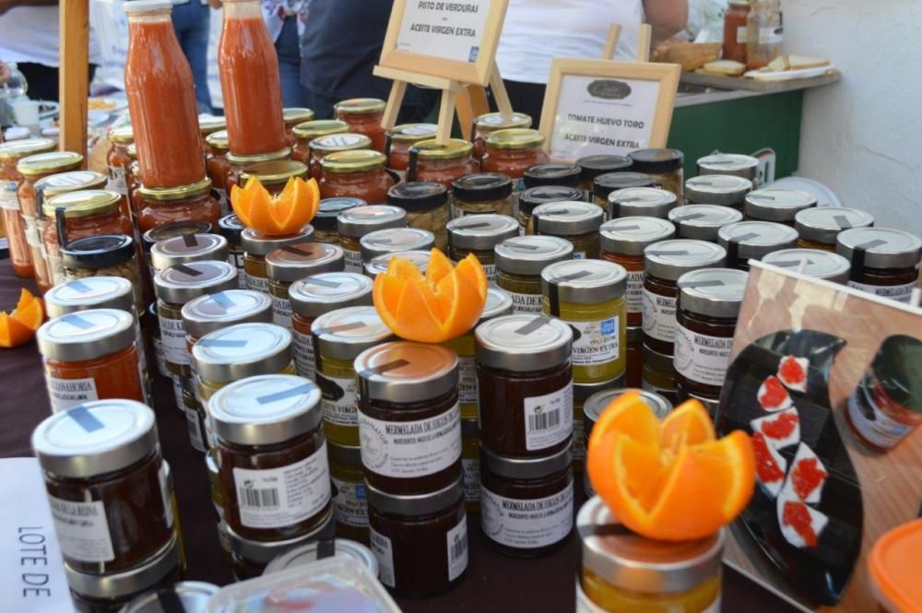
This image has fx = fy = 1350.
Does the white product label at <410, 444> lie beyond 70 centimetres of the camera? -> Yes.
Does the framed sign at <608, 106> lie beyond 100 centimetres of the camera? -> Yes.
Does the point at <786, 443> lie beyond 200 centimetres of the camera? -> No.
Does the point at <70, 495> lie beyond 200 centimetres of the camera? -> No.
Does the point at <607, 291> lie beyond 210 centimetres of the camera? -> No.
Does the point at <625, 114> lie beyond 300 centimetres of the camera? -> No.
